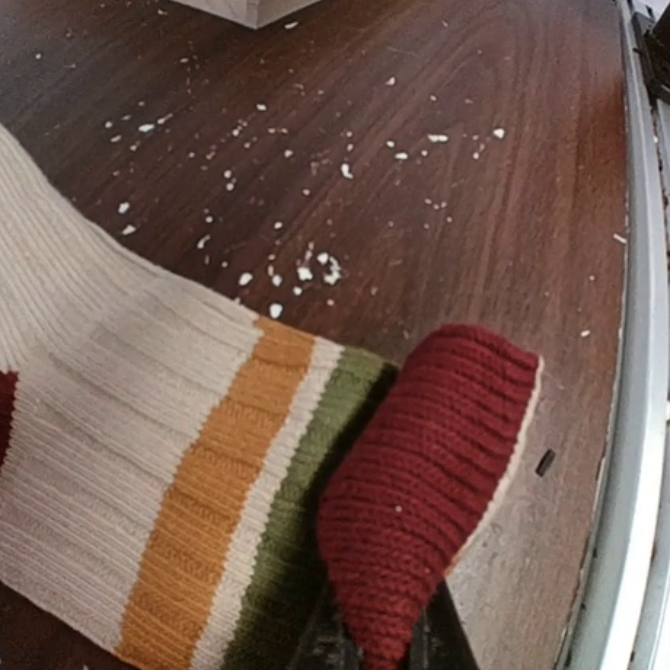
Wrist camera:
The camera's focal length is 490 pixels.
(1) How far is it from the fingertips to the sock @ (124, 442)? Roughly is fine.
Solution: approx. 6 cm
